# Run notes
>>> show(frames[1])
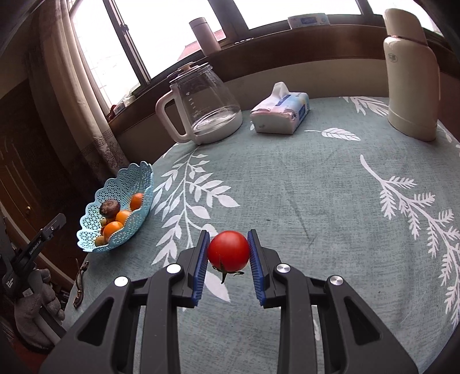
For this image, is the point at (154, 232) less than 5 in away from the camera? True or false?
False.
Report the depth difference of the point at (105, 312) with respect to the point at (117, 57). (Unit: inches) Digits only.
-25.1
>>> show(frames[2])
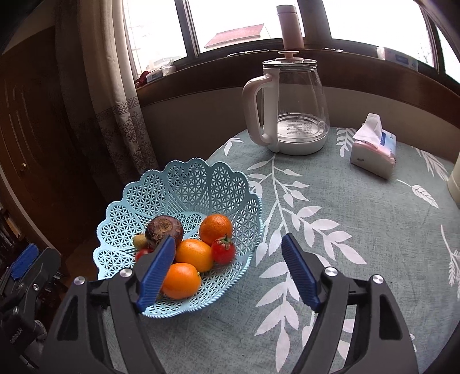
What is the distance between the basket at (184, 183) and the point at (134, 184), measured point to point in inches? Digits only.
3.1
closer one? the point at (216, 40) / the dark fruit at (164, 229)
dark fruit at (164, 229)
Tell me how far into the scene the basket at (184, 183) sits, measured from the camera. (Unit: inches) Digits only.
10.5
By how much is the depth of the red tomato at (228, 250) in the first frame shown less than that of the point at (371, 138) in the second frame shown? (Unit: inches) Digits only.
5.6
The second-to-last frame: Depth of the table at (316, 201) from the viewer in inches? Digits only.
7.4
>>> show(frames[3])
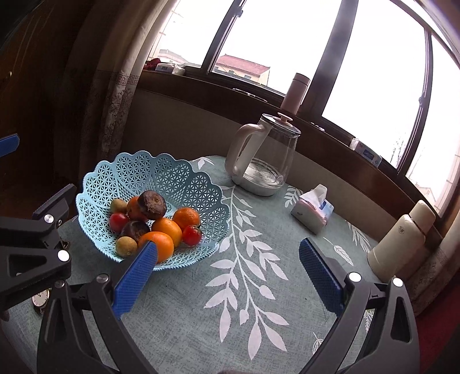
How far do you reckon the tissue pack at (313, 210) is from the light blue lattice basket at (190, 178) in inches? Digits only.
11.5
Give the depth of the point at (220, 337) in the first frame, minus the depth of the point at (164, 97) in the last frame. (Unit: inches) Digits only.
-23.3
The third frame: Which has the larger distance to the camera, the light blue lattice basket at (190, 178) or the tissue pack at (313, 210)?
tissue pack
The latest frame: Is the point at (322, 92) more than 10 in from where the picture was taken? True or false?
True.
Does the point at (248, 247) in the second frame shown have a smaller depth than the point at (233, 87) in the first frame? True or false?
True.
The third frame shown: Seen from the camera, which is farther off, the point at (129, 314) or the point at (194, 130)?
point at (194, 130)
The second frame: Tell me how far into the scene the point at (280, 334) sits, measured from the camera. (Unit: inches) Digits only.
4.8
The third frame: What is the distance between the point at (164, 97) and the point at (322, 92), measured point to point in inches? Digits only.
27.9
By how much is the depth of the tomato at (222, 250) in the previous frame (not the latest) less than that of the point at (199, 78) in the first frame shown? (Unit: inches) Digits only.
6.9
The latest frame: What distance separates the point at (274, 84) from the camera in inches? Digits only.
27.0
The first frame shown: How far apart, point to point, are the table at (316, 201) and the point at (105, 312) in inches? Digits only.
8.3
